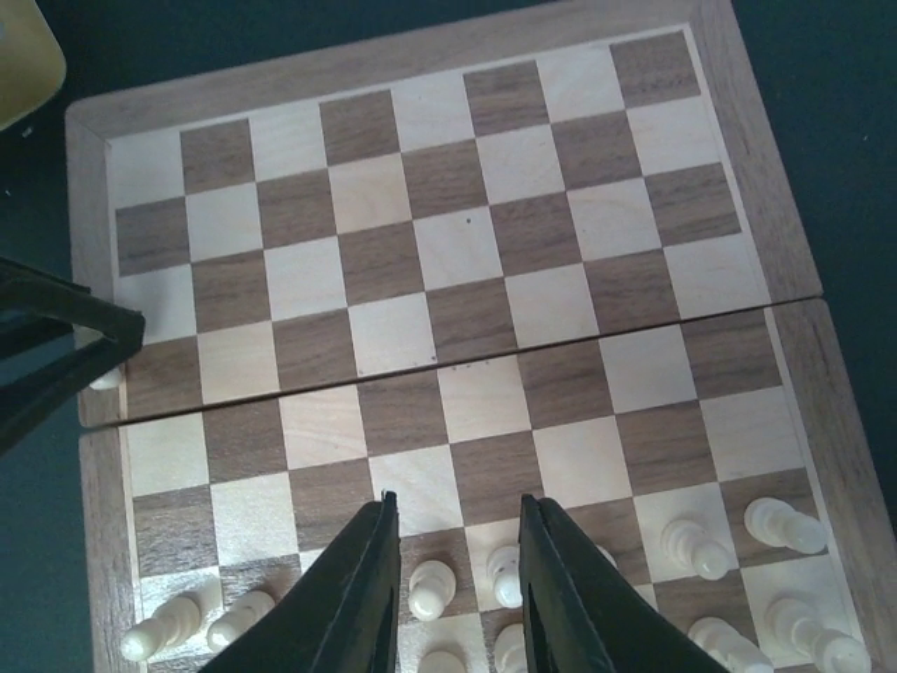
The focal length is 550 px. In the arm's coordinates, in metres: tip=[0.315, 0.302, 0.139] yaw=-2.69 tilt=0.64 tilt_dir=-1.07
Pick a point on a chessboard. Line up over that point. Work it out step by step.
Chessboard: pixel (655, 426)
Spot straight below the gripper: (468, 484)
Error right in the picture ~ 0.067 m
Error up in the picture ~ 0.020 m
Picture right, in the arm's axes = (cos(yaw), sin(yaw)) = (cos(-2.69), sin(-2.69)) = (-0.900, -0.436)
Picture up, in the arm's axes = (-sin(yaw), cos(yaw)) = (0.436, -0.900)
Move = error right * picture right + error up * picture up = 0.067 * (-0.900, -0.436) + 0.020 * (0.436, -0.900) = (-0.052, -0.047) m
Goal = tip + move = (0.315, 0.302) + (-0.052, -0.047) = (0.263, 0.255) m
Distance to move = sqrt((-0.052)**2 + (-0.047)**2) = 0.070 m
Lined up before the move (within 0.02 m)? 0.070 >= 0.02, so no
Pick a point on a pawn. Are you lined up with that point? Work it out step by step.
Pawn: pixel (774, 522)
Spot straight below the gripper: (468, 484)
Error right in the picture ~ 0.099 m
Error up in the picture ~ -0.011 m
Picture right, in the arm's axes = (cos(yaw), sin(yaw)) = (cos(-2.69), sin(-2.69)) = (-0.900, -0.436)
Picture up, in the arm's axes = (-sin(yaw), cos(yaw)) = (0.436, -0.900)
Move = error right * picture right + error up * picture up = 0.099 * (-0.900, -0.436) + (-0.011) * (0.436, -0.900) = (-0.094, -0.033) m
Goal = tip + move = (0.315, 0.302) + (-0.094, -0.033) = (0.221, 0.269) m
Distance to move = sqrt((-0.094)**2 + (-0.033)**2) = 0.100 m
Lined up (within 0.02 m)? 0.100 >= 0.02, so no
